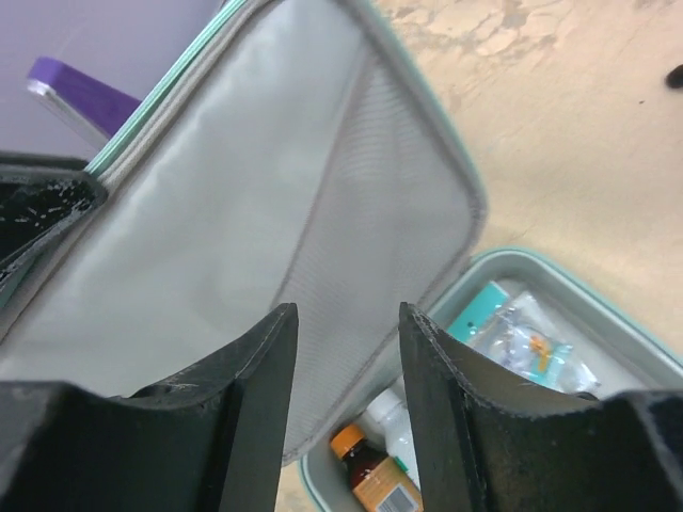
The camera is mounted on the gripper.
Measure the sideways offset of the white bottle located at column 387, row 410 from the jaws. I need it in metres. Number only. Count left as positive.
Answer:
-0.03
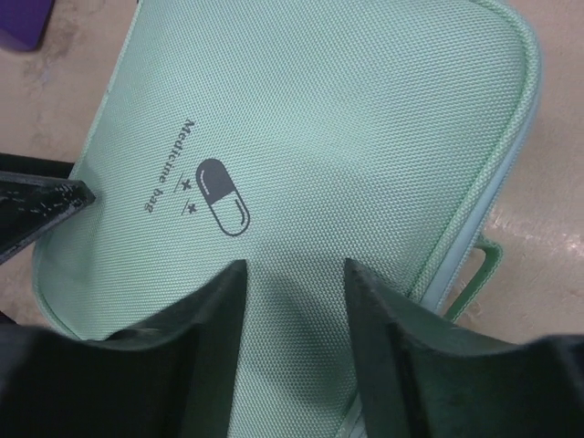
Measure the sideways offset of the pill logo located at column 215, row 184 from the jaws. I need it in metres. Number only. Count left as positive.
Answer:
+0.04
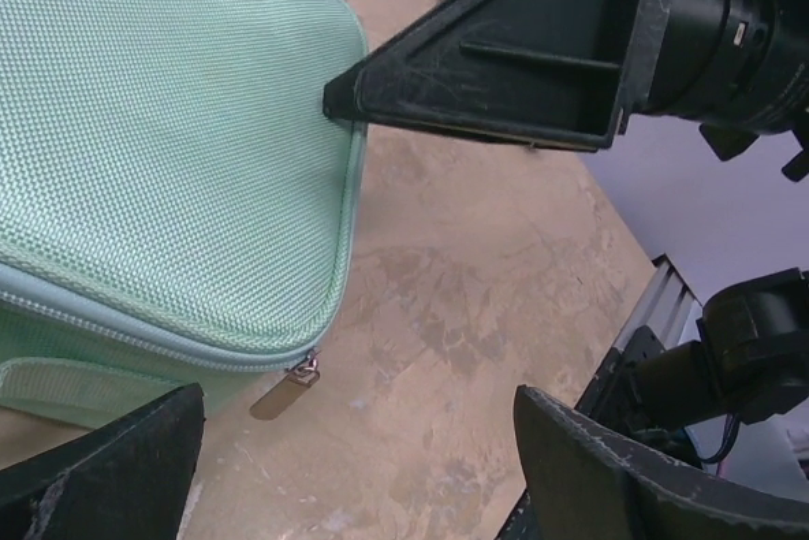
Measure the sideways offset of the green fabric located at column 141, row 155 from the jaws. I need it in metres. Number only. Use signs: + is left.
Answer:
+0.06
